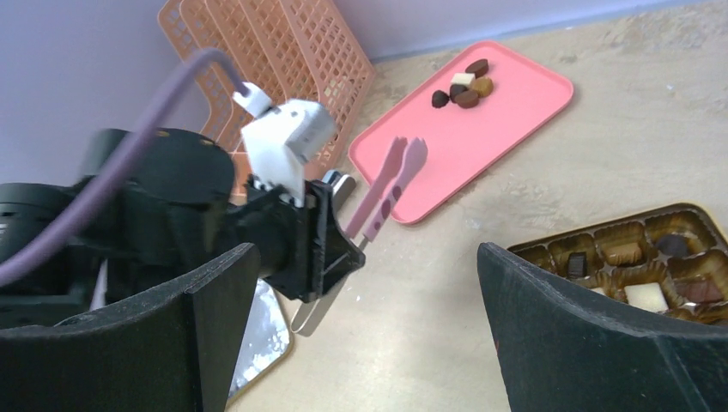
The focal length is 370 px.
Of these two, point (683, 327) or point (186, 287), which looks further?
point (186, 287)

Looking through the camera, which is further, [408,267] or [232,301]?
[408,267]

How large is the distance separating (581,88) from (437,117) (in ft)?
0.668

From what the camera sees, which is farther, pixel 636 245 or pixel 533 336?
pixel 636 245

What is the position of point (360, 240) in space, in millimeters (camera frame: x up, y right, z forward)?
(-30, -12, 404)

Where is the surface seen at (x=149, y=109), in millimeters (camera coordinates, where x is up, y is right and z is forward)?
(216, -462, 771)

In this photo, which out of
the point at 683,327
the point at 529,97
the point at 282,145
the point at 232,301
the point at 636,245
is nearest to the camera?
the point at 683,327

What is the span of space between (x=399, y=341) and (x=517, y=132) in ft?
1.047

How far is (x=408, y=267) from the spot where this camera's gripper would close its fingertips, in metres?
0.354

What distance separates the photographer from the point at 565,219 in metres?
0.427

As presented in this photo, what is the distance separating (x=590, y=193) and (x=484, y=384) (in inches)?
9.68

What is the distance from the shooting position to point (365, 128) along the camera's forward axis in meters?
0.671

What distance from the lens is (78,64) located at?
2.173 ft

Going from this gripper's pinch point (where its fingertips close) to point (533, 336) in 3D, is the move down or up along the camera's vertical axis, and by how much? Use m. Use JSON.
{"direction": "down", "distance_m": 0.018}

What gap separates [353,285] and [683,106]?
456 millimetres

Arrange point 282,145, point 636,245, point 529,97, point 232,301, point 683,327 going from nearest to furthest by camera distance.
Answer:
point 683,327 < point 232,301 < point 282,145 < point 636,245 < point 529,97

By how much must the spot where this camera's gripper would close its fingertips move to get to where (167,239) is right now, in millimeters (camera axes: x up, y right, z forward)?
(1, -103, 41)

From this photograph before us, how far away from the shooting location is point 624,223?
0.346m

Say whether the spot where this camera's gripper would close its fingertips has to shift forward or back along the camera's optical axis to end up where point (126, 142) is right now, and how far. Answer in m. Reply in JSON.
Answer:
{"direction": "forward", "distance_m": 0.028}

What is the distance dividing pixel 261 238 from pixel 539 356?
0.693 feet

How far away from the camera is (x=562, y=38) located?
0.556m

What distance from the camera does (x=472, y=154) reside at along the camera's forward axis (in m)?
0.529

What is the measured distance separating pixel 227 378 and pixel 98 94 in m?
0.789

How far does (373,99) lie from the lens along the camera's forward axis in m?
0.701

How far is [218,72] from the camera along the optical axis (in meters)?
0.782

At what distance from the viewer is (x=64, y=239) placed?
0.588 feet

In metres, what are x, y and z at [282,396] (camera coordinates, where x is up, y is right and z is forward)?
(-0.244, -0.117, 0.491)
